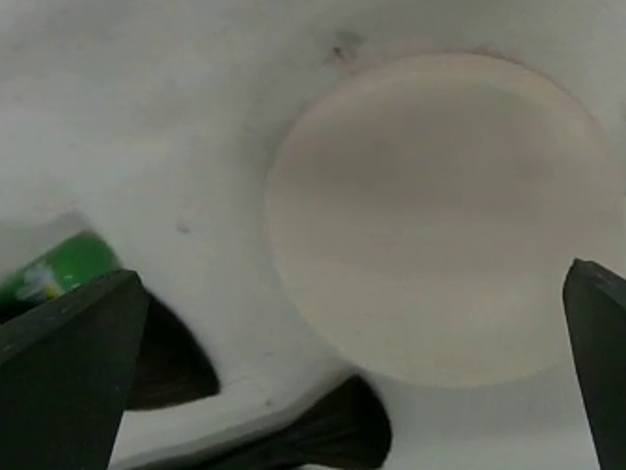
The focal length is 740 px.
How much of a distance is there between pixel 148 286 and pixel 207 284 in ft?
0.064

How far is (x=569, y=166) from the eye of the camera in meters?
0.169

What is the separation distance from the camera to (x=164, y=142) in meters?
0.196

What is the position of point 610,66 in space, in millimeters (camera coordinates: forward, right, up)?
(155, 65, 37)

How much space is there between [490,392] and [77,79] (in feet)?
0.463

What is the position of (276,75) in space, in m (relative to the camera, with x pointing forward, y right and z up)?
(0.178, -0.009, 0.039)

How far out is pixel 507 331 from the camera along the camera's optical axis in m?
0.197

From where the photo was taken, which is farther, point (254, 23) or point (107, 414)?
point (254, 23)

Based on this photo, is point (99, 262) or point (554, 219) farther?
point (99, 262)

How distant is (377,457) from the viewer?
0.225 m

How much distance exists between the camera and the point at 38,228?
0.223 metres

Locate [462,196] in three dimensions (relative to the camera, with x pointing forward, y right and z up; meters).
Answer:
(0.181, 0.037, 0.010)

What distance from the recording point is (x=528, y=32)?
156mm

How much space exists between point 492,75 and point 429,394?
0.098 m

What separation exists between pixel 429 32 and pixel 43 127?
108mm

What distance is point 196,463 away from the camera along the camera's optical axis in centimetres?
25.0

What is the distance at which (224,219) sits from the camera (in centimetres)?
20.4

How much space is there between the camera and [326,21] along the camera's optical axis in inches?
6.60

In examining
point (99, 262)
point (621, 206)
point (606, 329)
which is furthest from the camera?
point (99, 262)

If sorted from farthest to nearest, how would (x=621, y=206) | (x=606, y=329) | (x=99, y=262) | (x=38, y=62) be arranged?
(x=99, y=262) > (x=38, y=62) > (x=621, y=206) > (x=606, y=329)

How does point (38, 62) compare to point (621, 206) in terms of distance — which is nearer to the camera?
point (621, 206)

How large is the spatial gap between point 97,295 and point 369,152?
0.078 meters

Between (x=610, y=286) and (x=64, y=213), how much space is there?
15.5cm
